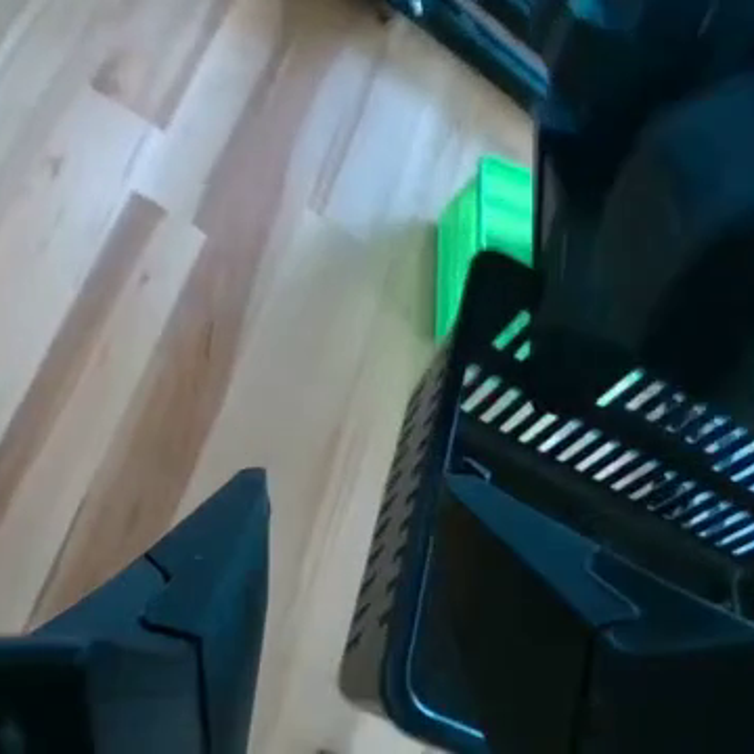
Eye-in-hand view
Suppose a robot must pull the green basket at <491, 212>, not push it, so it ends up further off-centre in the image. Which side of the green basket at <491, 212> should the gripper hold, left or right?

right

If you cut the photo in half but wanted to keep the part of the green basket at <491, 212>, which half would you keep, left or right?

right

